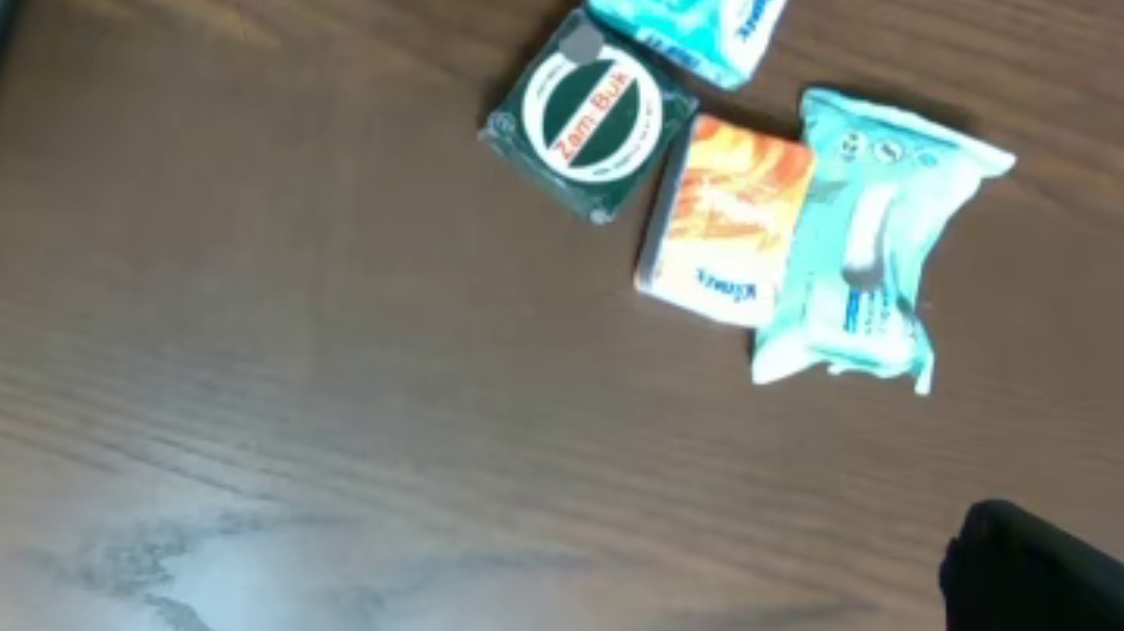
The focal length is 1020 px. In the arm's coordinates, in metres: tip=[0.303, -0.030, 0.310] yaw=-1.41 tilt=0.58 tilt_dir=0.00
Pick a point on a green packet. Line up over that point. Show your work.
Green packet: pixel (588, 120)
Going straight down, the gripper lands at: (363, 373)
Offset right in the image ≈ 0.086 m
Offset up in the image ≈ 0.100 m
Image right, in the arm's axes = (cos(yaw), sin(yaw)) = (cos(-1.41), sin(-1.41)) = (0.160, -0.987)
Image up, in the arm's axes = (-sin(yaw), cos(yaw)) = (0.987, 0.160)
Move = offset right * image right + offset up * image up = 0.086 * (0.160, -0.987) + 0.100 * (0.987, 0.160) = (0.112, -0.069) m
Target = tip + move = (0.303, -0.030) + (0.112, -0.069) = (0.415, -0.099) m
Distance to move = sqrt(0.112^2 + (-0.069)^2) = 0.132 m
Lined up already (within 0.02 m)? 0.132 >= 0.02, so no
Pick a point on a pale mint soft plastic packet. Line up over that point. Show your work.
Pale mint soft plastic packet: pixel (900, 170)
Going straight down, the gripper lands at: (363, 373)
Offset right in the image ≈ 0.209 m
Offset up in the image ≈ 0.082 m
Image right, in the arm's axes = (cos(yaw), sin(yaw)) = (cos(-1.41), sin(-1.41)) = (0.160, -0.987)
Image up, in the arm's axes = (-sin(yaw), cos(yaw)) = (0.987, 0.160)
Move = offset right * image right + offset up * image up = 0.209 * (0.160, -0.987) + 0.082 * (0.987, 0.160) = (0.114, -0.193) m
Target = tip + move = (0.303, -0.030) + (0.114, -0.193) = (0.417, -0.223) m
Distance to move = sqrt(0.114^2 + (-0.193)^2) = 0.224 m
Lined up already (within 0.02 m)? 0.224 >= 0.02, so no
